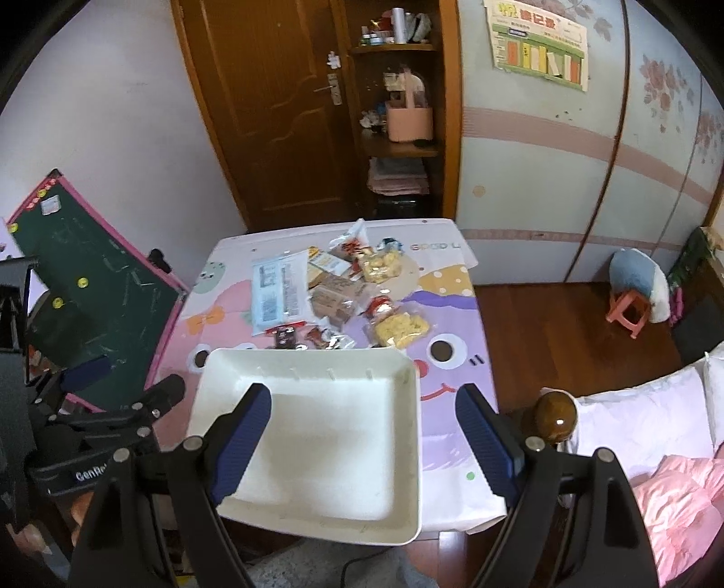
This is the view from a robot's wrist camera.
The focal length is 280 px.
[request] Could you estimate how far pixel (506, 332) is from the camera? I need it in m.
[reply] 1.17 m.
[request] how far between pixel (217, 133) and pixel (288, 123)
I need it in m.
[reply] 0.45 m.
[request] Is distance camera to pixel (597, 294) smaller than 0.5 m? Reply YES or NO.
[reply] NO.
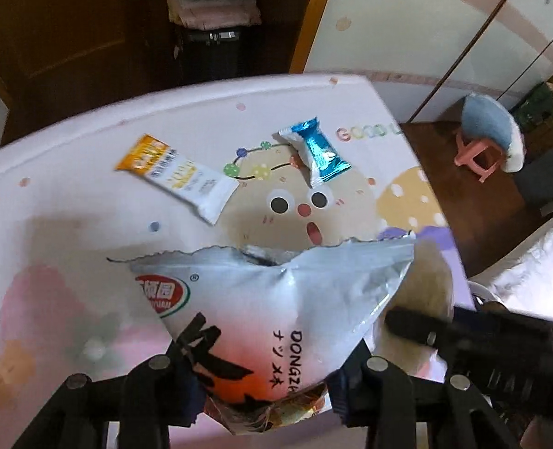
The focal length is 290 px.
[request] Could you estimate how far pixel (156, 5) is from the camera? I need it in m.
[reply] 0.84 m.
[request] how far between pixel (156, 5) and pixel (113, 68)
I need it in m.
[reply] 0.40 m.
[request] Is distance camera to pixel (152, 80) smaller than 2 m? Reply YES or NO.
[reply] YES.
